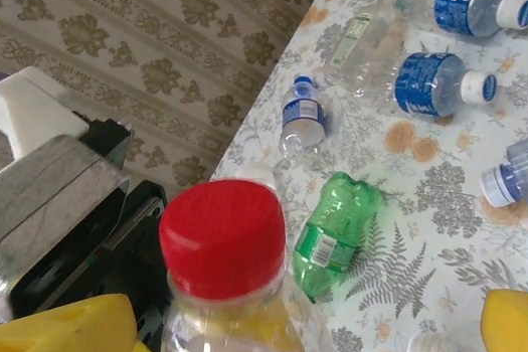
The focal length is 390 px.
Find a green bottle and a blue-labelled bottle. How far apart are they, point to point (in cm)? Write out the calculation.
Green bottle: at (326, 247), depth ≈ 40.5 cm
Blue-labelled bottle: at (472, 3), depth ≈ 37.9 cm
Difference in the image plane ≈ 28.1 cm
Depth difference = 40.5 − 37.9 = 2.6 cm
Total distance = √(difference in the image plane² + depth difference²) = √(28.1² + 2.6²) = 28.2 cm
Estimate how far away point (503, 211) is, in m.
0.34
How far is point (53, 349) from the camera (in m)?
0.07
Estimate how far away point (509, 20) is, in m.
0.37
